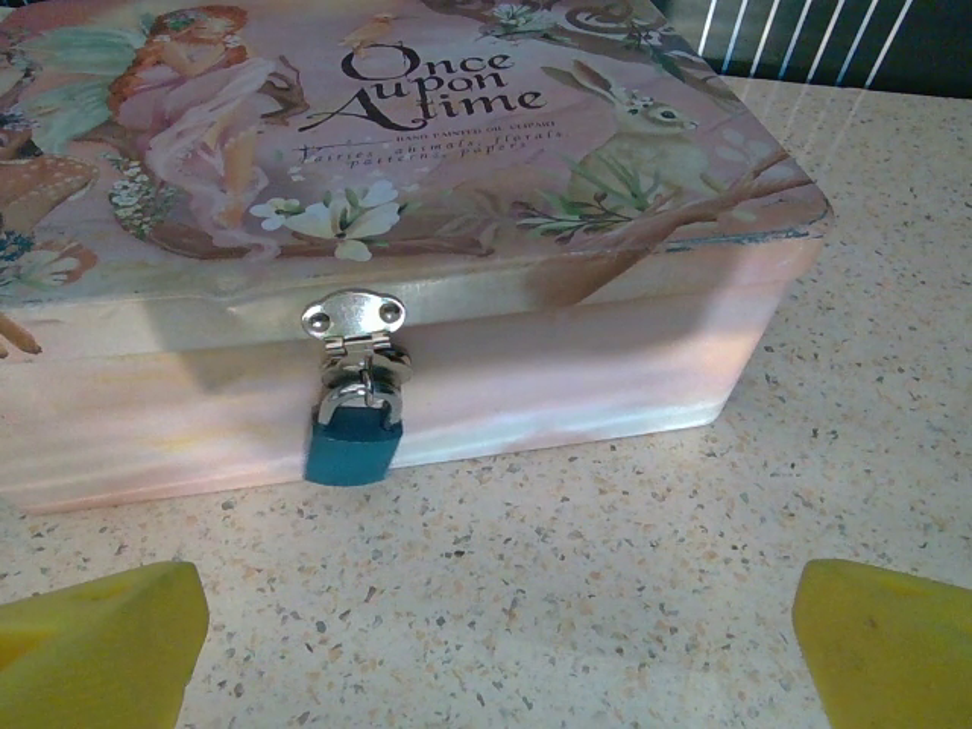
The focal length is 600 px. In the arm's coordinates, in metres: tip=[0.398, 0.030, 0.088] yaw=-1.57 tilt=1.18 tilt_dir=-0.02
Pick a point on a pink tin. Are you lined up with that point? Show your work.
Pink tin: at (457, 169)
Going straight down, the gripper lands at: (485, 706)
Offset right in the image ≈ -0.009 m
Offset up in the image ≈ 0.107 m
Image right, in the arm's axes = (cos(yaw), sin(yaw)) = (cos(-1.57), sin(-1.57)) = (0.001, -1.000)
Image up, in the arm's axes = (-sin(yaw), cos(yaw)) = (1.000, 0.001)
Move = offset right × image right + offset up × image up = -0.009 × (0.001, -1.000) + 0.107 × (1.000, 0.001) = (0.107, 0.009) m
New position = tip + move = (0.398, 0.030) + (0.107, 0.009) = (0.505, 0.039) m
Distance to move = √(0.107² + 0.009²) = 0.107 m
Lined up (within 0.02 m)? 0.107 ≥ 0.02, so no
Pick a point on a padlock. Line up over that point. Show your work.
Padlock: at (357, 435)
Going straight down, the gripper lands at: (485, 706)
Offset right in the image ≈ -0.034 m
Offset up in the image ≈ 0.054 m
Image right, in the arm's axes = (cos(yaw), sin(yaw)) = (cos(-1.57), sin(-1.57)) = (0.001, -1.000)
Image up, in the arm's axes = (-sin(yaw), cos(yaw)) = (1.000, 0.001)
Move = offset right × image right + offset up × image up = -0.034 × (0.001, -1.000) + 0.054 × (1.000, 0.001) = (0.054, 0.034) m
New position = tip + move = (0.398, 0.030) + (0.054, 0.034) = (0.452, 0.064) m
Distance to move = √(0.054² + 0.034²) = 0.064 m
Lined up to begin with (within 0.02 m)? 0.064 ≥ 0.02, so no
